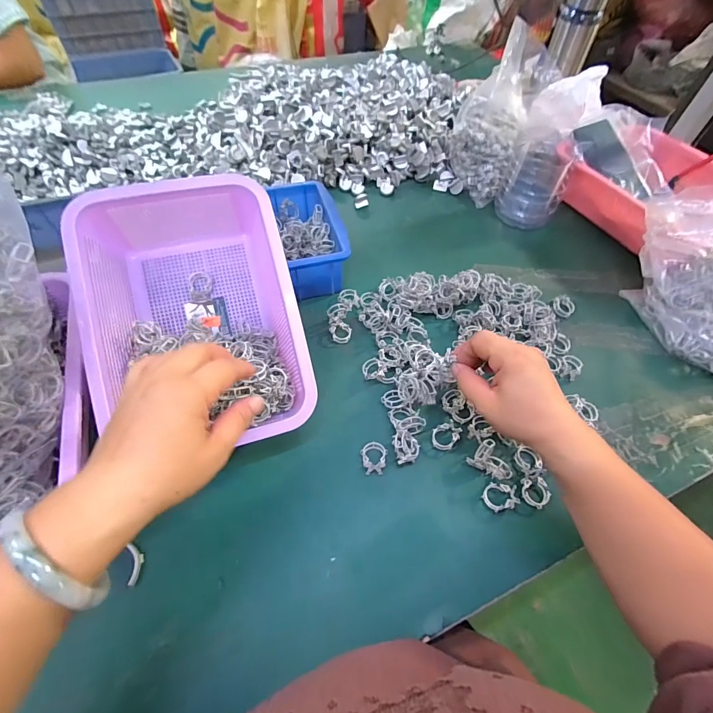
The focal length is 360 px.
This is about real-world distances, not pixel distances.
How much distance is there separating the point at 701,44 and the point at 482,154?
147.5cm

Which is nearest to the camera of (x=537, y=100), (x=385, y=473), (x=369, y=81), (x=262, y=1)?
(x=385, y=473)

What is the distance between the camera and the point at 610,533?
0.886 feet

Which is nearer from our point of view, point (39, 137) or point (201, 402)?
point (201, 402)

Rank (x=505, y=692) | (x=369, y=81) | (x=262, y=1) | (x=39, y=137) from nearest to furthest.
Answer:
(x=505, y=692)
(x=39, y=137)
(x=369, y=81)
(x=262, y=1)

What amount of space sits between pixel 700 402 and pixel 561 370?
16.8 cm

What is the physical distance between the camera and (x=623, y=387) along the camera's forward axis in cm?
43.1

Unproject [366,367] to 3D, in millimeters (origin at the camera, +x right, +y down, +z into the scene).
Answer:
(13, 14, 438)

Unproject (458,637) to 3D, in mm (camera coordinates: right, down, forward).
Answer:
(111, 304, 380)

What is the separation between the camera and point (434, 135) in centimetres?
68.7

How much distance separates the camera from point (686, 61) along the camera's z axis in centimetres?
136.3

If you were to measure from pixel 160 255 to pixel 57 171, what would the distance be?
1.164 ft

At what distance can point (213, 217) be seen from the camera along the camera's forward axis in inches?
16.36

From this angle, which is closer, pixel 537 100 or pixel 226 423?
pixel 226 423

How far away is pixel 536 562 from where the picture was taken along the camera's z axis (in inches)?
12.84

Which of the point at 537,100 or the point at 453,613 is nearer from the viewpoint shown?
the point at 453,613

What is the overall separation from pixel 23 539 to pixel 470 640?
16.31 inches

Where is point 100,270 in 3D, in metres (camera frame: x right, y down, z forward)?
(-0.254, -0.085, 0.366)

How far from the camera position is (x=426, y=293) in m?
0.479

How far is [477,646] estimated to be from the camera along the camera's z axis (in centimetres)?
37.2

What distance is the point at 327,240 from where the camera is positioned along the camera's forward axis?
51.2 cm

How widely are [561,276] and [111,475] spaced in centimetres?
59.2

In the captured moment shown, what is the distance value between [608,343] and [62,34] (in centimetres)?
278.3
